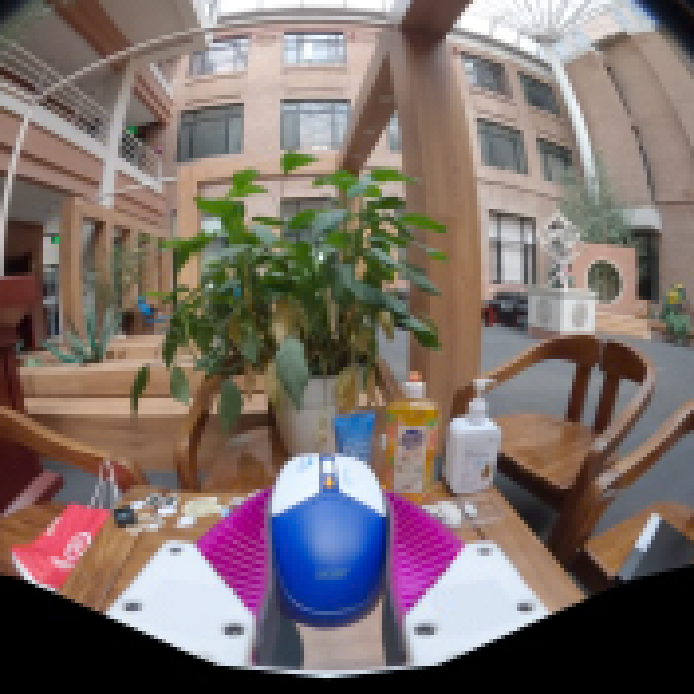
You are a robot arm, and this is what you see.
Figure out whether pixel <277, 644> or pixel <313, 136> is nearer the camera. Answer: pixel <277, 644>
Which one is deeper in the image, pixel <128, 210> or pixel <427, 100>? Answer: pixel <128, 210>
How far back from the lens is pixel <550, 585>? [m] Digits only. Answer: 0.30
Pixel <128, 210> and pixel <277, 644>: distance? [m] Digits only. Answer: 7.08
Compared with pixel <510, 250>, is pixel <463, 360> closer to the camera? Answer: yes
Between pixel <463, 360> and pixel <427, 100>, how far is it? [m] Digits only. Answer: 1.38
